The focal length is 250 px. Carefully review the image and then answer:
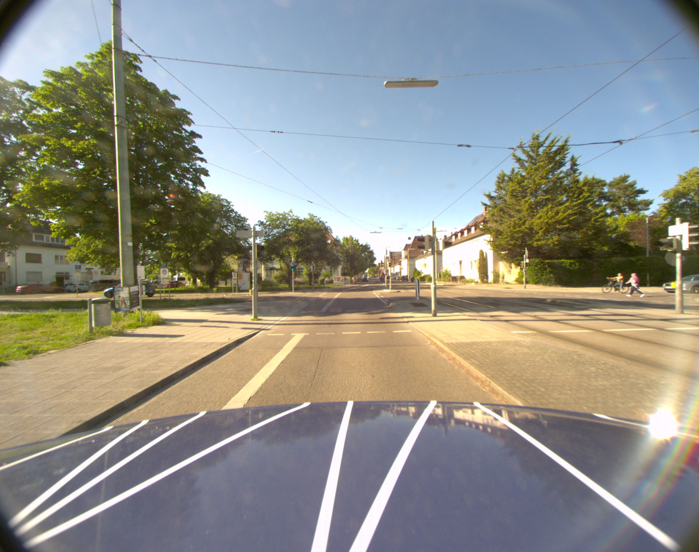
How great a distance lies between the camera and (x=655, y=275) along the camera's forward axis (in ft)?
80.4

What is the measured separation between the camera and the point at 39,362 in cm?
485

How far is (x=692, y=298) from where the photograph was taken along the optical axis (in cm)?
1483

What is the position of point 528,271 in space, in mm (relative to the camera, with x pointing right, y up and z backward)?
(19755, 839, -27369)

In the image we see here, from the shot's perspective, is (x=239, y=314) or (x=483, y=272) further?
(x=483, y=272)

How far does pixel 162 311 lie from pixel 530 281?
33.0 meters

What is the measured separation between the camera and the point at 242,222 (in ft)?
109

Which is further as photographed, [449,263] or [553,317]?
[449,263]

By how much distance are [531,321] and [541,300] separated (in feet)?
22.5

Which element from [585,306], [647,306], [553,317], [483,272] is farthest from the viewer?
[483,272]

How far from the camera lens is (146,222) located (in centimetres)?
1219

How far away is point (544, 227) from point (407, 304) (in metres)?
21.6

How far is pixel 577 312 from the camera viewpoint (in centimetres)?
997

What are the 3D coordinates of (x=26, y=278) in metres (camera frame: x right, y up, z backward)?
(-47.68, 0.09, -36.05)

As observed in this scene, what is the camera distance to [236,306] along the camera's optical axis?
1428 centimetres

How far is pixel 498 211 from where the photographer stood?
1183 inches

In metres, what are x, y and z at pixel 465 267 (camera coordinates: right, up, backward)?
(20.15, 1.95, -43.12)

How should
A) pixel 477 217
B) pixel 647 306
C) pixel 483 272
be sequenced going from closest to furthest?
pixel 647 306 < pixel 483 272 < pixel 477 217

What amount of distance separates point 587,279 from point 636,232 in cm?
1798

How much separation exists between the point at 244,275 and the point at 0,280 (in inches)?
1382

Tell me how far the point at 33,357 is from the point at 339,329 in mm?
6724

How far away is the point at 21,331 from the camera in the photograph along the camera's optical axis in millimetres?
7659
